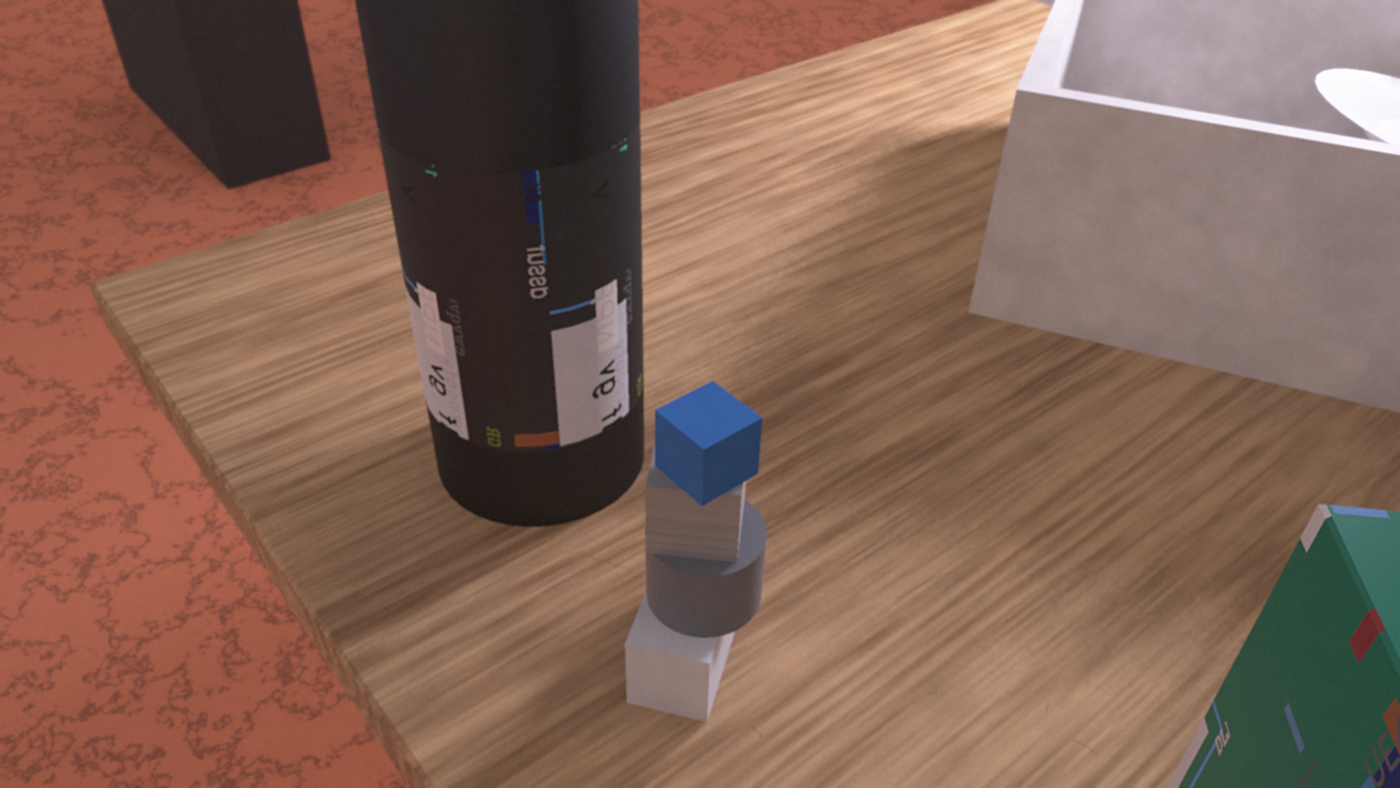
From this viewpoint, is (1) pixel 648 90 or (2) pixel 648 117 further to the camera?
(1) pixel 648 90

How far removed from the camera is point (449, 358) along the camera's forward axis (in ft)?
1.255

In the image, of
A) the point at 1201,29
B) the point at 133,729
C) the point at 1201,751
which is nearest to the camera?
the point at 1201,751

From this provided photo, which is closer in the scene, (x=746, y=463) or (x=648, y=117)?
(x=746, y=463)

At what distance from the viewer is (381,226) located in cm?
60.7

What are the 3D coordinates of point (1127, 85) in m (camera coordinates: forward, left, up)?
(0.699, -0.278, 0.201)

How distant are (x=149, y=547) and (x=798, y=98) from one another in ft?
3.379

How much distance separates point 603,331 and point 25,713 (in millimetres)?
1088

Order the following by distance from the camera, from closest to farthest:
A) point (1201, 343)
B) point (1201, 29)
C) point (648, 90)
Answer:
point (1201, 343) < point (1201, 29) < point (648, 90)

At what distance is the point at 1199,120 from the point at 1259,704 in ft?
1.058

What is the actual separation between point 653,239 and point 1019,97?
0.701 ft

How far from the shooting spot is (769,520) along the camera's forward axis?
43.3cm

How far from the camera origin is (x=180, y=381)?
49.4 centimetres

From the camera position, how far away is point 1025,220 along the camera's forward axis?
511 millimetres

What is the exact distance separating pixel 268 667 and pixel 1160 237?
1.059m

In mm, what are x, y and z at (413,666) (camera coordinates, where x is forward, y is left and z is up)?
(373, 100, -95)

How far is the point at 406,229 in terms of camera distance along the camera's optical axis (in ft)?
1.179

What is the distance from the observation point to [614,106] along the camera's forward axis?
0.338 m

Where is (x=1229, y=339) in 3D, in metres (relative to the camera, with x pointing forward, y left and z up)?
(0.507, -0.250, 0.026)

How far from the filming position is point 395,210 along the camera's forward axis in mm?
362

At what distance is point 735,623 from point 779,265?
279 millimetres

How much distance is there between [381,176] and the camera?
210.6 centimetres
